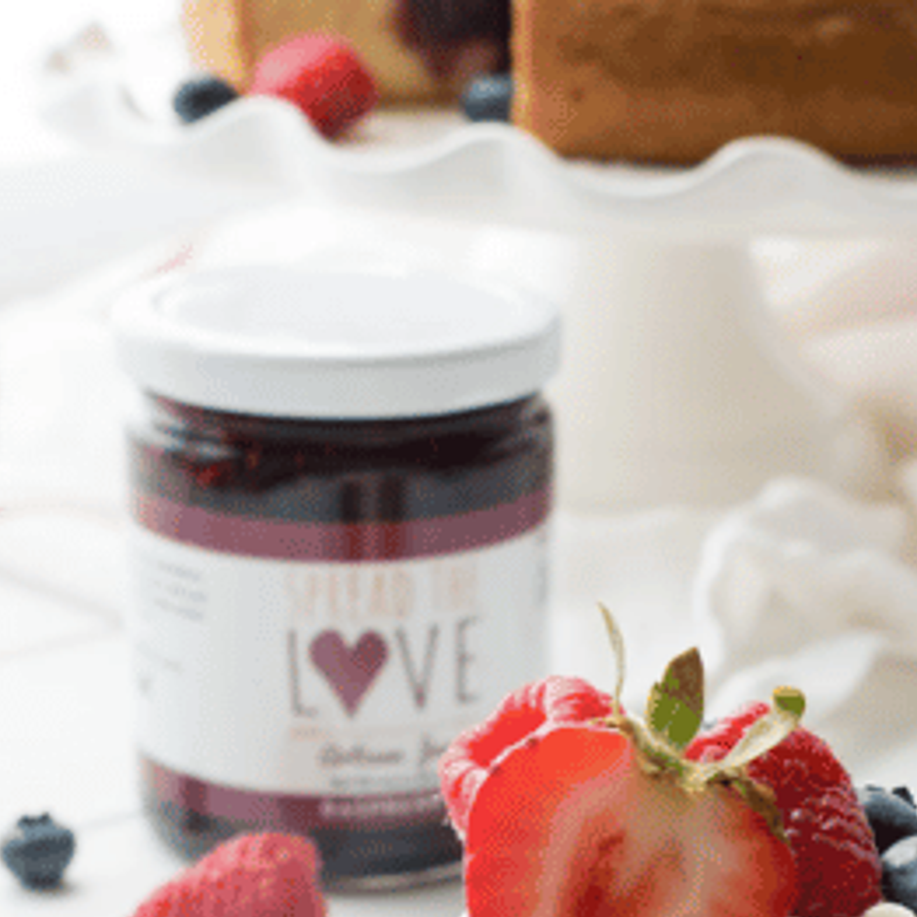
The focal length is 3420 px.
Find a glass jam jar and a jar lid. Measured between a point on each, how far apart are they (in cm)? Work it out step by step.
Glass jam jar: at (334, 547), depth: about 55.0 cm
Jar lid: at (334, 341), depth: about 54.8 cm
Offset across the image: about 3.3 cm
Depth offset = 55.0 - 54.8 = 0.2 cm
Distance = sqrt(offset across the image^2 + depth offset^2) = sqrt(3.3^2 + 0.2^2) = 3.3 cm
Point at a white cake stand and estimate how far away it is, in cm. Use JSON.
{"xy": [663, 253], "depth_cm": 71.8}
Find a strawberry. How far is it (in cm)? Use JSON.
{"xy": [624, 866], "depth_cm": 41.8}
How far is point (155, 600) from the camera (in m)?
0.57
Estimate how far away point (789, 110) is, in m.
0.64
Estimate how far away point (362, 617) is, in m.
0.56
